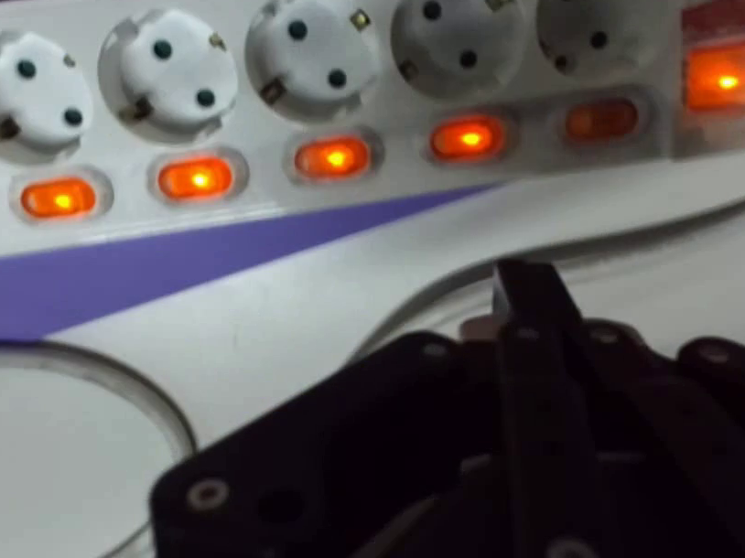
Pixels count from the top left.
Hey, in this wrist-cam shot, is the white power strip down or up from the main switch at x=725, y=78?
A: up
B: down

B

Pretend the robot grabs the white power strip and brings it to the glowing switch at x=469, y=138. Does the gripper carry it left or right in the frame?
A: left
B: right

B

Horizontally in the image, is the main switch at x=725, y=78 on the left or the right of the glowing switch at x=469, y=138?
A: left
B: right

B

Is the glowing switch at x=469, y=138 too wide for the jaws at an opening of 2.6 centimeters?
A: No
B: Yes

A

